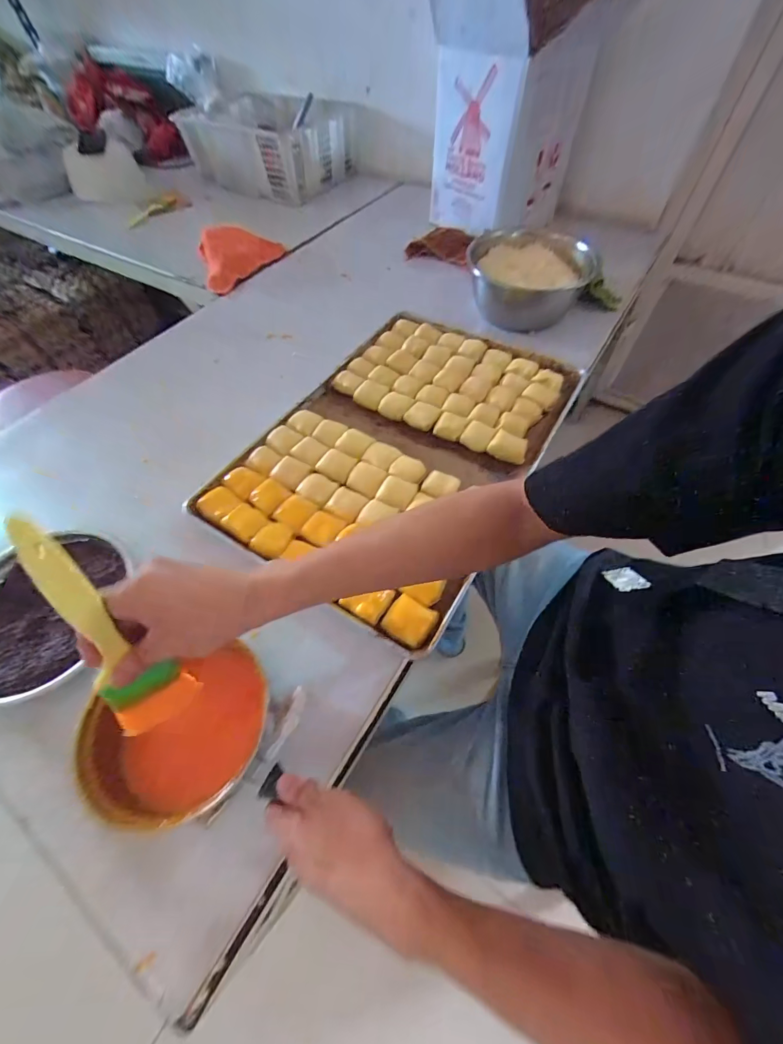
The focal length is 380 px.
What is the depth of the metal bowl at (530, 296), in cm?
79.1
